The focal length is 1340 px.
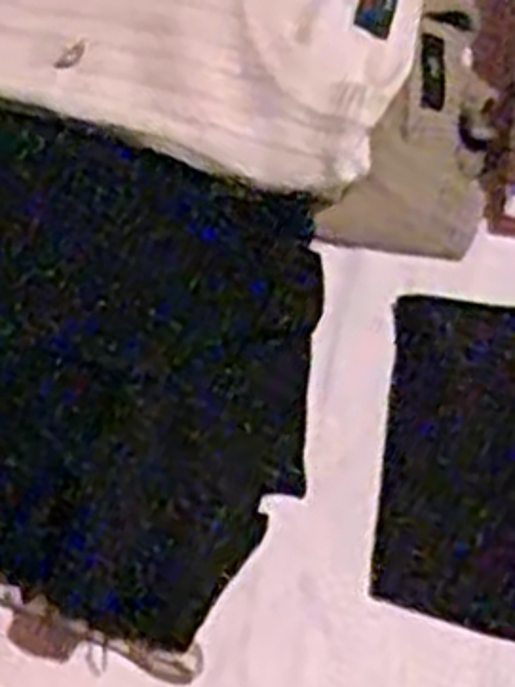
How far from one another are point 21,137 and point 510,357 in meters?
0.280

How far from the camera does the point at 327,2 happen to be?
71.4 centimetres

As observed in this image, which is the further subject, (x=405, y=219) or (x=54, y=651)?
(x=405, y=219)

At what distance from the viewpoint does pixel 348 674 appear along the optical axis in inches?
23.32

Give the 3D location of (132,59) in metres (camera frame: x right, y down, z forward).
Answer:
(-0.066, -0.149, 0.691)

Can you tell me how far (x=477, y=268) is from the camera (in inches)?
28.16

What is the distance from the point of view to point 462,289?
710mm

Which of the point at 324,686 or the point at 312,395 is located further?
the point at 312,395

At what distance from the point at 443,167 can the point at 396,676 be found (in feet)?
0.877

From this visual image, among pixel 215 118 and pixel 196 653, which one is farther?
pixel 215 118

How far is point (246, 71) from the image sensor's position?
689 mm

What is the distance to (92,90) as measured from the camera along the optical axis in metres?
0.691

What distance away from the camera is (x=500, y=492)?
677 mm

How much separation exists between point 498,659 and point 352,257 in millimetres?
216

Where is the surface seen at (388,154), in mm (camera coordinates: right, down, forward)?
(70, -100, 711)

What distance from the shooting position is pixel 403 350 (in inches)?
27.63

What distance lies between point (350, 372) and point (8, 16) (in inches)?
10.45

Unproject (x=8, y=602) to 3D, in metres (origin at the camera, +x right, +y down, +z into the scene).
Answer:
(-0.105, 0.108, 0.573)

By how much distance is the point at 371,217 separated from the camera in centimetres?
71.1

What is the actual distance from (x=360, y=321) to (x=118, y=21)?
203 mm

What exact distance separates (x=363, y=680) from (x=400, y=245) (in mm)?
231
